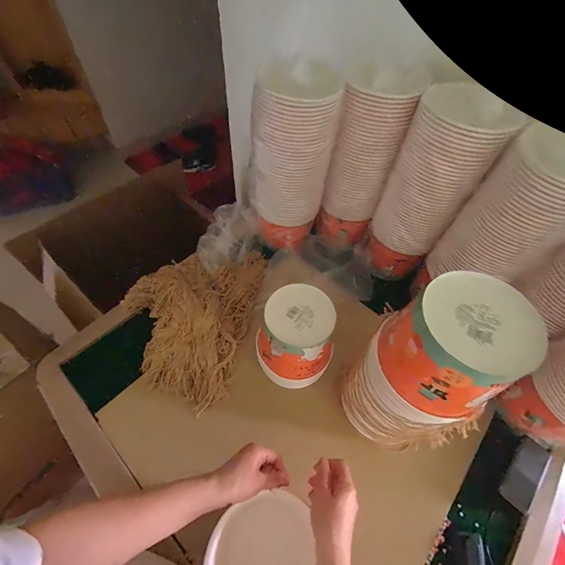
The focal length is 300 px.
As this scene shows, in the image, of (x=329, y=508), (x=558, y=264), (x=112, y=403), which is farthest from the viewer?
(x=112, y=403)

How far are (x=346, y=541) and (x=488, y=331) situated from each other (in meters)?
0.296

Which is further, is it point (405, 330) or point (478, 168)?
point (478, 168)

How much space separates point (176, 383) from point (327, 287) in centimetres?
39.3

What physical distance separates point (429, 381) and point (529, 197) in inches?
13.70

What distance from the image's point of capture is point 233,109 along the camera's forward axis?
109.9 centimetres

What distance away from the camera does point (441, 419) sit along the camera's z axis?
16.06 inches

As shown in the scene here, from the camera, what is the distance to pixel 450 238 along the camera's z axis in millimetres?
613

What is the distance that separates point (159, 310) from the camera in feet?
2.180

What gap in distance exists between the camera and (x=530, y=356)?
12.39 inches

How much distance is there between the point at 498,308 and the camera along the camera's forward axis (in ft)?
1.152

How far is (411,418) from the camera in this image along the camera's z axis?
0.432 m

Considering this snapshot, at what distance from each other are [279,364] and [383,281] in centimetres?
38.0

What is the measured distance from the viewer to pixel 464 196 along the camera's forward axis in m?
0.571

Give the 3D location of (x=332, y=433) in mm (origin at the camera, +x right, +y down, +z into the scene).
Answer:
(102, 310, 621)

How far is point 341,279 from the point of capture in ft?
2.394

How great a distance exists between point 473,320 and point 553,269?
320 millimetres

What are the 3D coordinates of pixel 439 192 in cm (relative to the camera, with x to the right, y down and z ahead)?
(30.6, -17.6, 58.7)

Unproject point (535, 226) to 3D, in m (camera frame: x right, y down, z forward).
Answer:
(0.409, -0.091, 0.487)

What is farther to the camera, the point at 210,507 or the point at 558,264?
the point at 558,264

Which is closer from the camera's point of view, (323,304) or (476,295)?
(476,295)

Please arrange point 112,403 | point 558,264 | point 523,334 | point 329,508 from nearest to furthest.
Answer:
point 523,334
point 329,508
point 558,264
point 112,403

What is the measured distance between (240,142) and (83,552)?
121.1 centimetres
